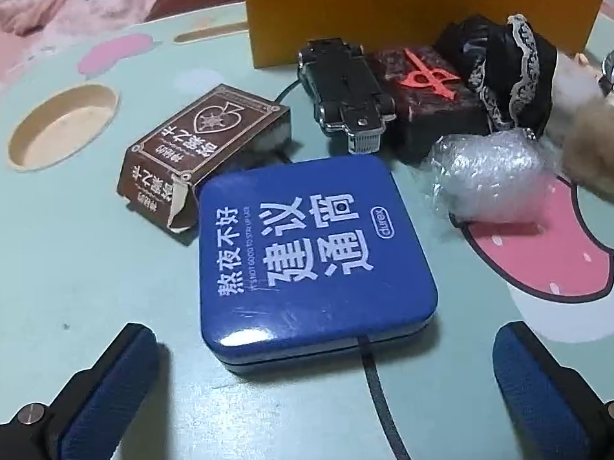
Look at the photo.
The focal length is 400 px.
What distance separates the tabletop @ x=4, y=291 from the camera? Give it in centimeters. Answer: about 12.1 cm
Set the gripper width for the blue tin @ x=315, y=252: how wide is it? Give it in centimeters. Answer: about 6.3 cm
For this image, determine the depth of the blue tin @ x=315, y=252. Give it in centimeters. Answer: about 11.0 cm
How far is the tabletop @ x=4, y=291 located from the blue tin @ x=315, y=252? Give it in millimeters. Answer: about 129 mm
